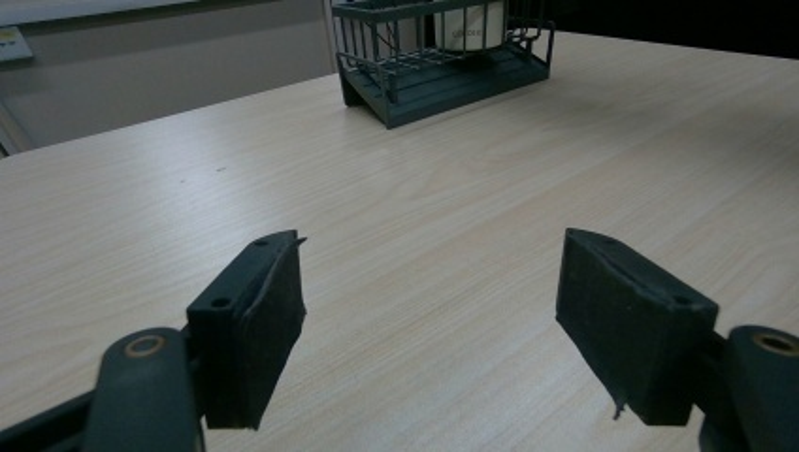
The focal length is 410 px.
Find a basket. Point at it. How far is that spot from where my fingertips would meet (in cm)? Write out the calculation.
Where the fingertips would meet: at (434, 253), depth ≈ 11.4 cm
Basket: at (443, 64), depth ≈ 47.4 cm
Forward = object depth − fingertip depth = 47.4 − 11.4 = 36.0 cm
Right of the fingertips ≈ 4.2 cm
Down from the fingertips ≈ -19.5 cm
Distance = √(forward² + right² + down²) = √(36.0² + 4.2² + (-19.5)²) = 41.2 cm
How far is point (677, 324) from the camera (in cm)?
6.6
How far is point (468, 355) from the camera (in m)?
0.18
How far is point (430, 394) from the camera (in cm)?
16.9
